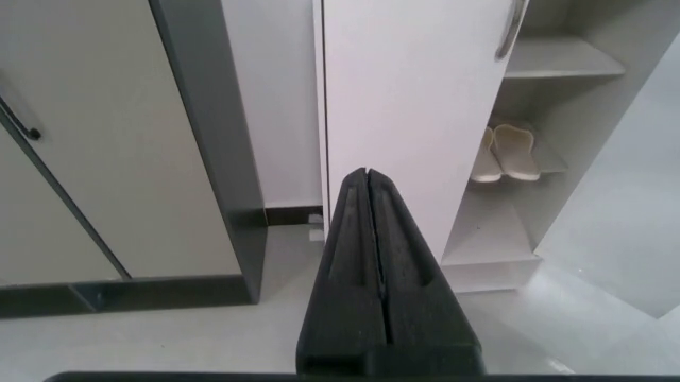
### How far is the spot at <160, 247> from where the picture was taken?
26.7 inches

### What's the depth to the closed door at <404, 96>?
18.7 inches

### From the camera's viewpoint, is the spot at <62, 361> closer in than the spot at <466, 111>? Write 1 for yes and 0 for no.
0

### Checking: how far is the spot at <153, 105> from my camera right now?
18.2 inches

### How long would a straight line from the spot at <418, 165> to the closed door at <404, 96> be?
5.2 inches

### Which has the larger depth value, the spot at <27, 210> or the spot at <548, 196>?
the spot at <548, 196>

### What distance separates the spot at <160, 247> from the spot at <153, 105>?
12.8 inches

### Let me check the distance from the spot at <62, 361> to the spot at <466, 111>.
38.5 inches

